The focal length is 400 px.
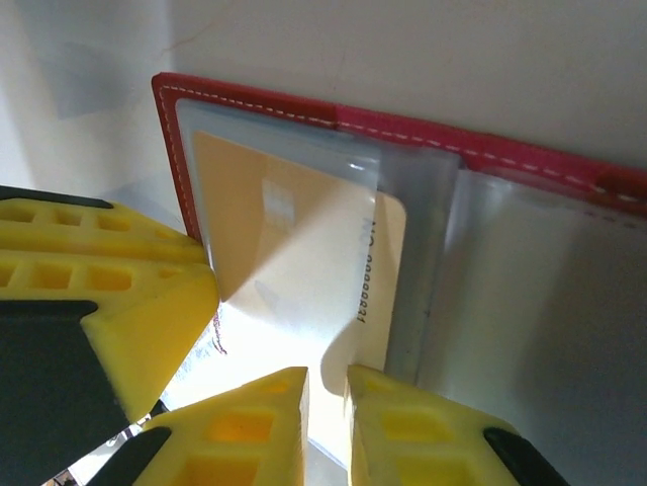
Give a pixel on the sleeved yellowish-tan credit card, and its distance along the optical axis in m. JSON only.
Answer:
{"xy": [293, 252], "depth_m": 0.088}

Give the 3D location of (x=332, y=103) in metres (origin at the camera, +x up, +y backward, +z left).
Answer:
(0.026, -0.074, -0.002)

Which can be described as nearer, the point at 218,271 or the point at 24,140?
the point at 218,271

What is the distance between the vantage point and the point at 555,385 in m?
0.067

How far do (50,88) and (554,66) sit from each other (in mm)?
194

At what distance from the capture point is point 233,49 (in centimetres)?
8.6

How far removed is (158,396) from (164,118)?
0.243 feet

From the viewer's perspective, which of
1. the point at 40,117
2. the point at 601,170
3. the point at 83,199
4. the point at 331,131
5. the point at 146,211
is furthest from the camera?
the point at 40,117

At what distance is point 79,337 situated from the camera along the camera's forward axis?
8.3 centimetres

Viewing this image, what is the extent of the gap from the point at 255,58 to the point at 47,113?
15.6cm

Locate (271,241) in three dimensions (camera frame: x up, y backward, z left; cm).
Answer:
(0.0, -9.2, 1.2)

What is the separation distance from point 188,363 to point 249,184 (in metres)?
0.152

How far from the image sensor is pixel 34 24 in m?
0.150

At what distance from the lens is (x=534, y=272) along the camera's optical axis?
0.061 metres

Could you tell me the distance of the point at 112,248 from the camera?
0.111m

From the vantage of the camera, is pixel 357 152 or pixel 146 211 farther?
pixel 146 211

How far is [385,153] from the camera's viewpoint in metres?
0.064

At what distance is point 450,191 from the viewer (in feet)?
0.206
